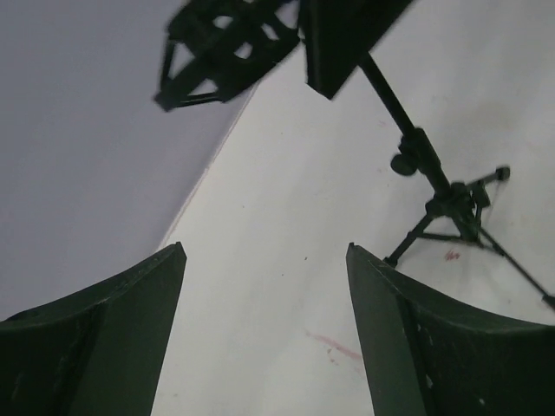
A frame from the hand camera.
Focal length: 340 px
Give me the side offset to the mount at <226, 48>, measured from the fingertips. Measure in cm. left 1.7cm
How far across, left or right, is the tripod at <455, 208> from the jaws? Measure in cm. right 16.4cm
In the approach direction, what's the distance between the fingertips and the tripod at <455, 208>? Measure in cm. 11.6cm
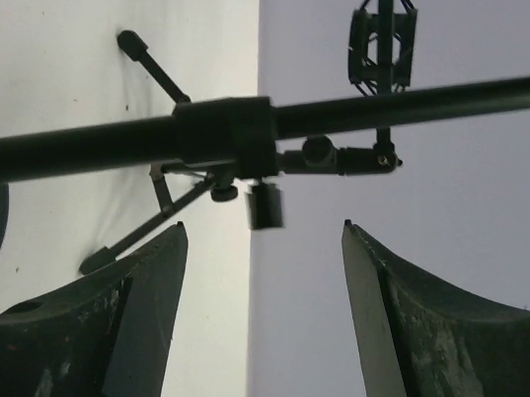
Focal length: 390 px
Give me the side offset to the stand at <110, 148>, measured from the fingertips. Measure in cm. left 4.1cm
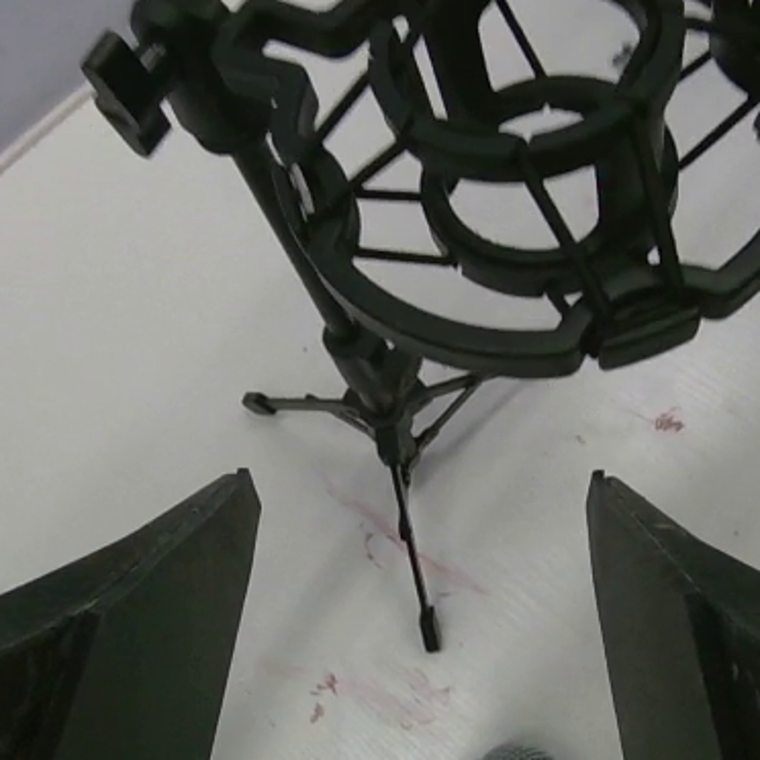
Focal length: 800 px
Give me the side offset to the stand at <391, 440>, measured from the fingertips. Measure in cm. left 2.3cm
